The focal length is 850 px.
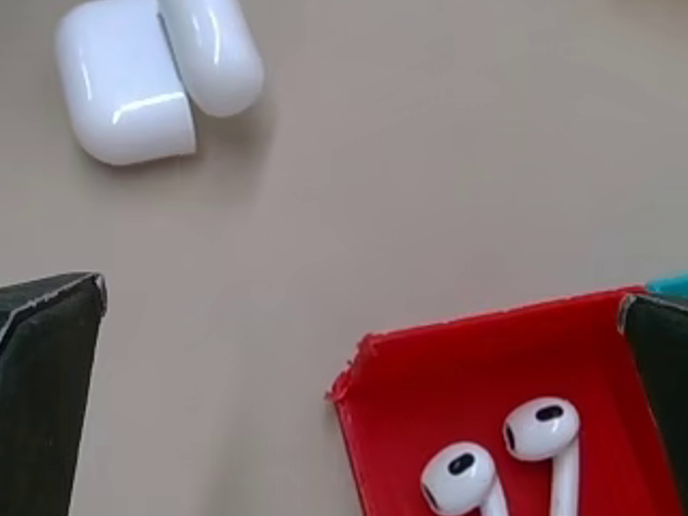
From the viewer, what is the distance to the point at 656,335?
9.8 cm

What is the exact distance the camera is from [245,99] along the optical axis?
211 mm

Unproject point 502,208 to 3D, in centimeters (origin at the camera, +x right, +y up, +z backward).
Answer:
(4.4, 1.4, -23.5)

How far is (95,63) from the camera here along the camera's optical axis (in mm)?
214

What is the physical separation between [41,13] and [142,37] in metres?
0.04

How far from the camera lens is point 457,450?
18.7 cm

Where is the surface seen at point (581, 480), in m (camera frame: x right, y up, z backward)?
(0.054, -0.051, -0.196)

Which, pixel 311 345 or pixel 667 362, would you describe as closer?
pixel 667 362

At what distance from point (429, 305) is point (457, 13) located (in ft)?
0.33

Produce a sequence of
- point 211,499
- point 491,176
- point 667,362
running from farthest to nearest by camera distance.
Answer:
point 491,176
point 211,499
point 667,362

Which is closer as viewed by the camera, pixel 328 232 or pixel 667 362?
pixel 667 362

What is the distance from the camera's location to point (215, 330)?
0.20 meters

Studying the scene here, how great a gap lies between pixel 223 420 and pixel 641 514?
9.7cm

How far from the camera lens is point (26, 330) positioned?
74 mm

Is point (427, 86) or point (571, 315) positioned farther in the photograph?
point (427, 86)

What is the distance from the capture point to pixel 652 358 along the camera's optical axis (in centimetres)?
10.0

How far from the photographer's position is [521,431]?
0.626ft

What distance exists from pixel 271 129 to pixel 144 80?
39mm

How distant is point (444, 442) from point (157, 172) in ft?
0.33

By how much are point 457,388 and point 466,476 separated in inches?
0.97

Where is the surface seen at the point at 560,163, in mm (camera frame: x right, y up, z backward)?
(62, 27, -245)

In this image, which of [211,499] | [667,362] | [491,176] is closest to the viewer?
[667,362]

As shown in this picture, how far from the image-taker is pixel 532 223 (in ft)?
0.77
